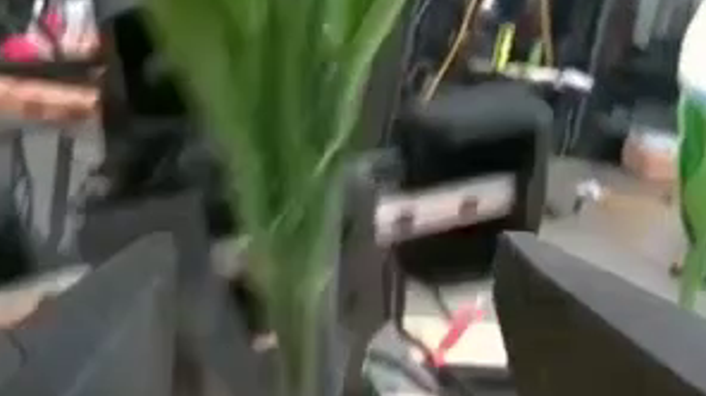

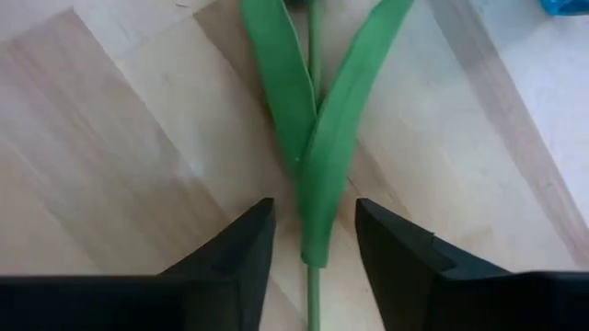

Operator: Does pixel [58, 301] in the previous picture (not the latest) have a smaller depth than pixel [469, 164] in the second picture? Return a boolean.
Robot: True
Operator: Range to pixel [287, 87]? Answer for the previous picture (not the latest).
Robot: 4.7 inches.
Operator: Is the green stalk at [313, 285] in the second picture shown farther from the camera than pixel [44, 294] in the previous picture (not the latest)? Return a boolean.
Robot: False
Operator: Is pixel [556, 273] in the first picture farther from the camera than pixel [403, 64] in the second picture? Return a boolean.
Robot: False
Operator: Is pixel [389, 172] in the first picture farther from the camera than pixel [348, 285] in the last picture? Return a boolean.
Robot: True
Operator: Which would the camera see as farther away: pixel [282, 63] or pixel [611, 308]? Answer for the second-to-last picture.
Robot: Pixel [282, 63].
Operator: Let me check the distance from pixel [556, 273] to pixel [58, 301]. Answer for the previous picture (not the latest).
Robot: 2.2 inches.
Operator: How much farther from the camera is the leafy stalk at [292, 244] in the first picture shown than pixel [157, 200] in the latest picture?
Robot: 1.0 inches.
